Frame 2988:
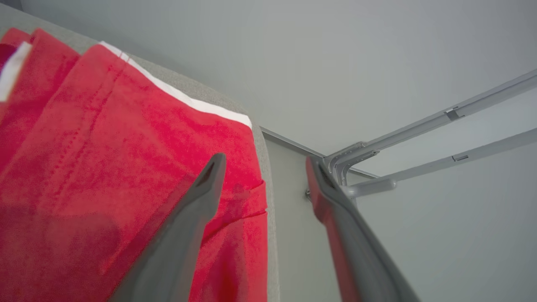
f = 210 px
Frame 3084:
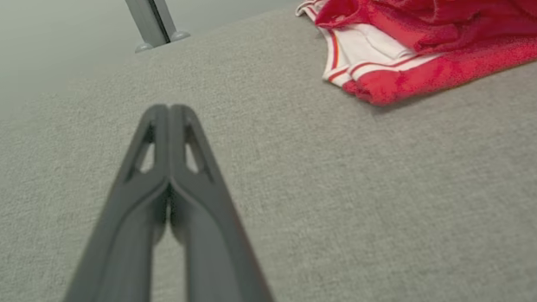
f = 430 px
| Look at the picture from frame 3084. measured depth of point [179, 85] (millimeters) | 360 |
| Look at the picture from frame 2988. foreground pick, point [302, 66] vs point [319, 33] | point [319, 33] |
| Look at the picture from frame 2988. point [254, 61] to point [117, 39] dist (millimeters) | 295 |
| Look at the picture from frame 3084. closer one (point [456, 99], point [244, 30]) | point [456, 99] |
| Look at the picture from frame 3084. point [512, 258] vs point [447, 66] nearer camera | point [512, 258] |
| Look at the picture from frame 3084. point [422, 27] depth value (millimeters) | 301 |
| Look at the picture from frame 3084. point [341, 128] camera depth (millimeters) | 277 |
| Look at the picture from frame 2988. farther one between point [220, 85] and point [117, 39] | point [220, 85] |
